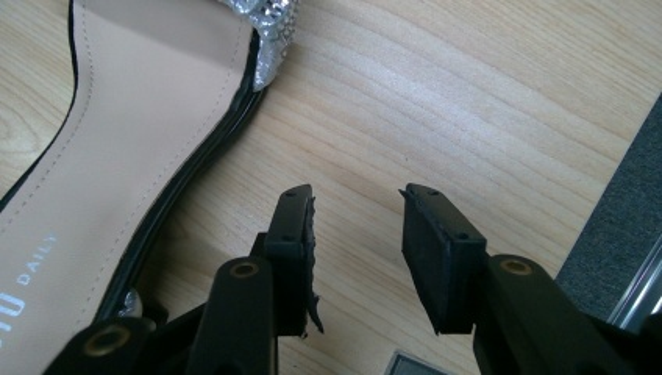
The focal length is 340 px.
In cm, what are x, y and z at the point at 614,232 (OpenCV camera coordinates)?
(63.2, 10.0, 74.9)

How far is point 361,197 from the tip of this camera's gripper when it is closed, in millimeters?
32

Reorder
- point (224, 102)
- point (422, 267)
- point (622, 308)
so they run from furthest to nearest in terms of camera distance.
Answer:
point (622, 308) > point (224, 102) > point (422, 267)

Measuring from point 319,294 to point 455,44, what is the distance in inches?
4.78

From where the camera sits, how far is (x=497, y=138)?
143 millimetres

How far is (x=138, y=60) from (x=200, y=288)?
95 millimetres

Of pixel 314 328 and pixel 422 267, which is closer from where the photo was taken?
pixel 422 267

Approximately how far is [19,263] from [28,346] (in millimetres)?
24

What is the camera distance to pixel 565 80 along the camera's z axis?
0.143 meters

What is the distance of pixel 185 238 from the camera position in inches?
5.68

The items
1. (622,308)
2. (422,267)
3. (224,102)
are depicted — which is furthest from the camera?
(622,308)

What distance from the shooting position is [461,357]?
5.48 inches

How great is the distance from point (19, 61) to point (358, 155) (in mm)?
155

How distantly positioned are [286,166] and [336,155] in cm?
2.2

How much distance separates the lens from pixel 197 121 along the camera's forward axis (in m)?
0.126

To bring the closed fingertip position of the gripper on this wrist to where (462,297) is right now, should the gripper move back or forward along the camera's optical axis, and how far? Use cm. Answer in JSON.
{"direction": "back", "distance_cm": 3.9}

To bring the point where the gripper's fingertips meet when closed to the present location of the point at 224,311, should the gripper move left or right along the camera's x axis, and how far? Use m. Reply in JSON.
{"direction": "left", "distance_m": 0.027}

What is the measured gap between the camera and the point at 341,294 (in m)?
0.142

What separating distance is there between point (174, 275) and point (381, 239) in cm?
8.9

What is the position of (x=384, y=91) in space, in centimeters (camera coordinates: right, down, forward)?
(2.3, -4.1, 14.6)

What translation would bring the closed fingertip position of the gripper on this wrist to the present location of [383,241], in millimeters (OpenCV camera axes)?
(13, 16, 30)

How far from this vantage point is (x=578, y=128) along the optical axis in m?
0.142

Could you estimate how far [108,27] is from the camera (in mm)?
135

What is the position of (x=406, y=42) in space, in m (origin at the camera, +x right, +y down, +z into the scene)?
(0.033, -0.062, 0.146)

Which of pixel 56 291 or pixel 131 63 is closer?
pixel 56 291

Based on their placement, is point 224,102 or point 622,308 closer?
point 224,102

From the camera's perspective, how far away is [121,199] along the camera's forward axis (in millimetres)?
111
